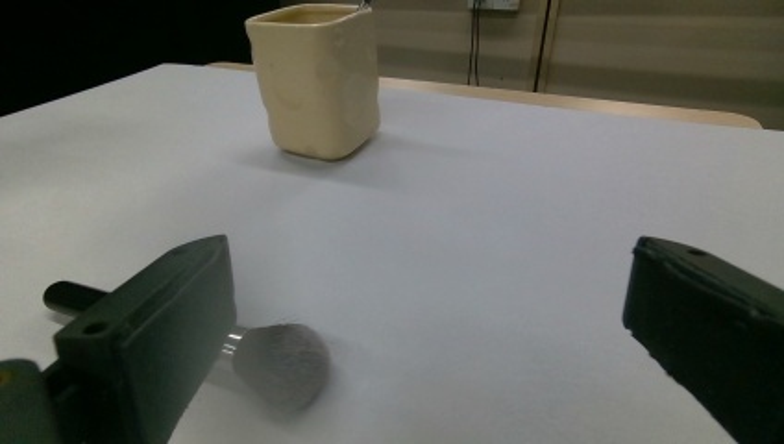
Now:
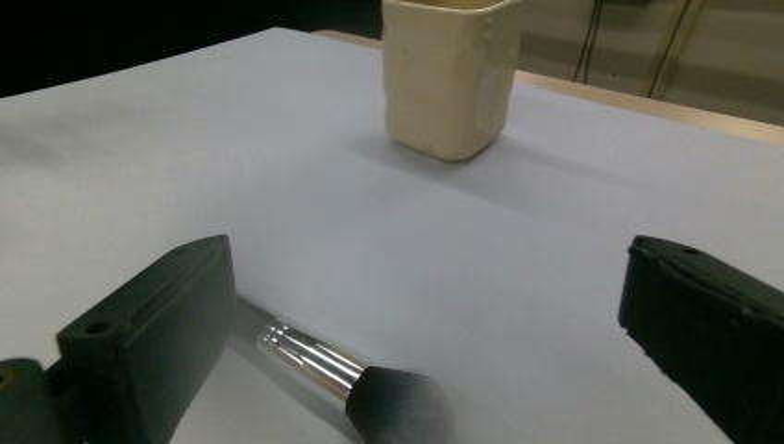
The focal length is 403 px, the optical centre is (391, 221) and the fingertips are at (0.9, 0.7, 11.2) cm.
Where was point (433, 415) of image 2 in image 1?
[302, 349]
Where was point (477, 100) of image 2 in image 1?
[345, 102]
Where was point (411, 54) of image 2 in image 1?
[278, 67]
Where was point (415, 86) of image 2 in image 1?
[287, 95]
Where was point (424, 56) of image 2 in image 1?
[289, 67]
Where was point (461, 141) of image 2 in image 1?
[337, 140]
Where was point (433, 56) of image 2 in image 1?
[296, 66]
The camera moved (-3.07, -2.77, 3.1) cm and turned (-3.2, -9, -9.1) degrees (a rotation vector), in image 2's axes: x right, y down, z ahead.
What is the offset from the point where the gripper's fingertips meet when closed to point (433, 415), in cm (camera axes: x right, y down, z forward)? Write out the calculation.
Match in image 1: (302, 349)
Lens distortion: small
Corrected for the turn = (302, 349) rotated by (3.2, 9, 9.1) degrees = (351, 312)
Shift in y = 312 − 415 = -103 px
Pixels from centre = 312 − 221 = 91 px
Depth = (focal length × move down − pixels from centre × move ahead) ÷ shift = (403 × (-2.77) − 91 × 3.1) ÷ (-103) = (-1116.31 − 282.1) ÷ (-103) = -1398.41 ÷ (-103) = 13.6 cm
Right of the camera = (x − centre x) × depth ÷ focal length = (433 − 391) × 13.6 ÷ 403 = 1.4 cm
Down from the camera = (y − centre y) × depth ÷ focal length = (415 − 221) × 13.6 ÷ 403 = 6.5 cm
From the fingertips = (right, down, depth) − fingertips = (1.4, 6.5, 13.6) − (0.9, 0.7, 11.2) = (0.5, 5.8, 2.4) cm
Between the fingers? no
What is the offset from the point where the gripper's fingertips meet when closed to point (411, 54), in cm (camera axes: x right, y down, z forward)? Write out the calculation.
Match in image 1: (278, 67)
Lens distortion: small
Corrected for the turn = (278, 67) rotated by (3.2, 9, 9.1) degrees = (369, 34)
Shift in x = 369 − 411 = -42 px
Pixels from centre = 369 − 391 = -22 px
Depth = (focal length × move right − pixels from centre × move ahead) ÷ shift = (403 × (-3.07) − (-22) × 3.1) ÷ (-42) = (-1237.21 − (-68.2)) ÷ (-42) = -1169.01 ÷ (-42) = 27.8 cm
Right of the camera = (x − centre x) × depth ÷ focal length = (411 − 391) × 27.8 ÷ 403 = 1.4 cm
Down from the camera = (y − centre y) × depth ÷ focal length = (54 − 221) × 27.8 ÷ 403 = -11.5 cm
From the fingertips = (right, down, depth) − fingertips = (1.4, -11.5, 27.8) − (0.9, 0.7, 11.2) = (0.5, -12.2, 16.6) cm
Between the fingers? no
